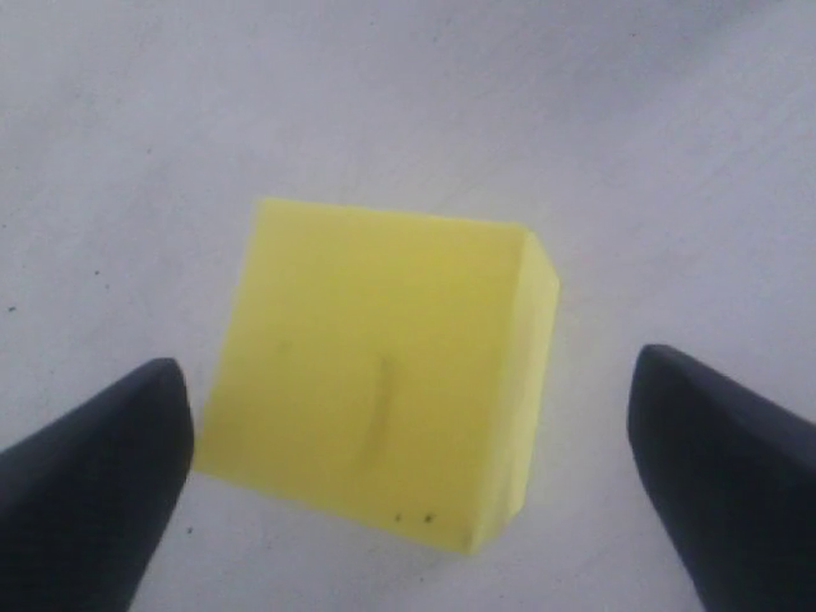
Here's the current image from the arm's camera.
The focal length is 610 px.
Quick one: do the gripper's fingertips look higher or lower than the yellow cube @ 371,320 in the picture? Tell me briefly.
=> The gripper's fingertips are lower in the picture.
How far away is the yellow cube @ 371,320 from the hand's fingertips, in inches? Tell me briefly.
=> The yellow cube @ 371,320 lies roughly 0.8 in from the fingertips.
